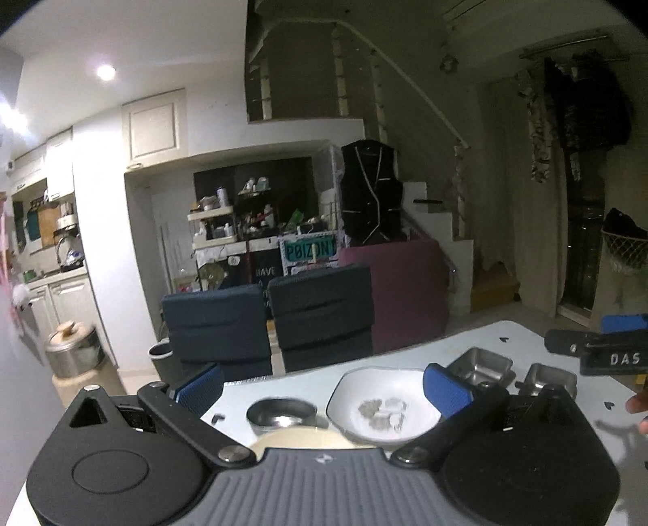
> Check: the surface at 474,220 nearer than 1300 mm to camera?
No.
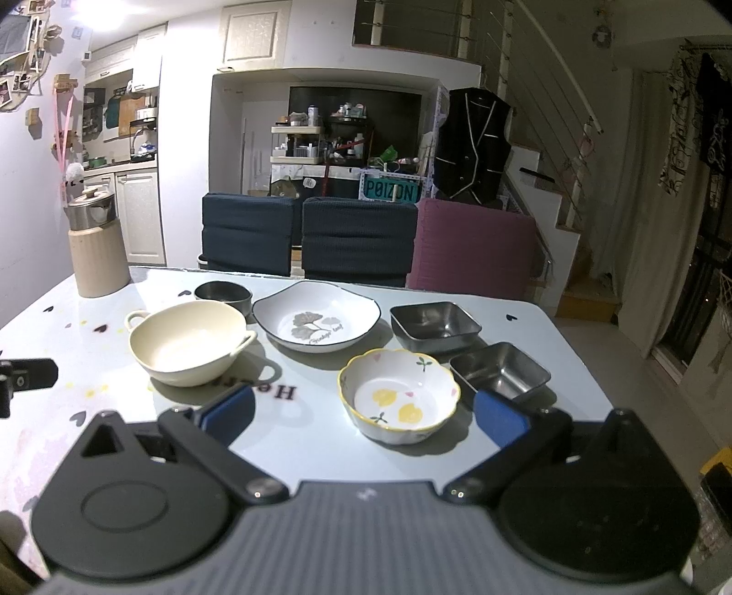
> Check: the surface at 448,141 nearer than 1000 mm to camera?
No.
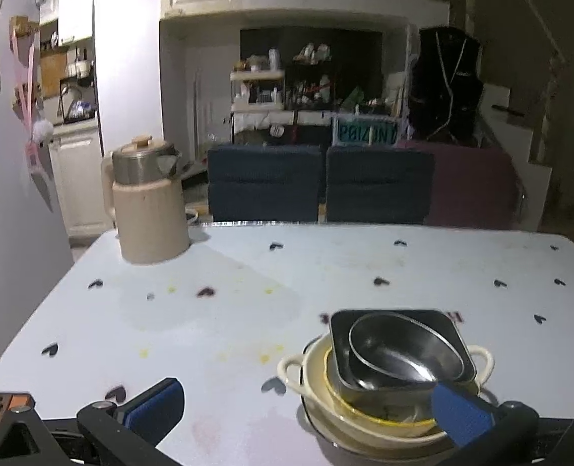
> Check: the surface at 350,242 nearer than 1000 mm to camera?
Yes.
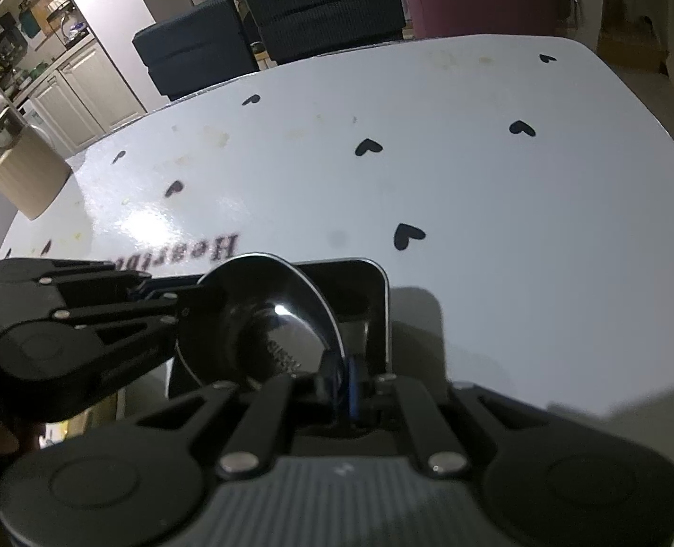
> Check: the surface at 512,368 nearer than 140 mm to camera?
No.
